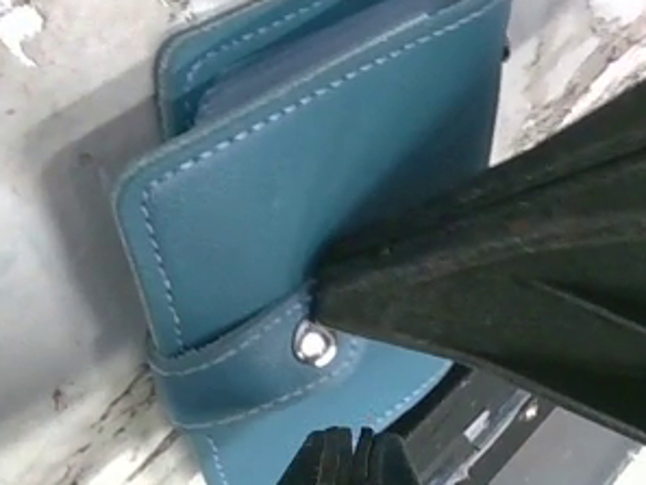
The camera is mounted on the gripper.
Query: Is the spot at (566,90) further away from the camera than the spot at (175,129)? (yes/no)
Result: yes
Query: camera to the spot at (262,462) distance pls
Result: The estimated depth of the spot at (262,462) from the camera is 17.5 cm.
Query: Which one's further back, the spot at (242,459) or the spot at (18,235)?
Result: Of the spot at (242,459) and the spot at (18,235), the one sitting further away is the spot at (242,459).
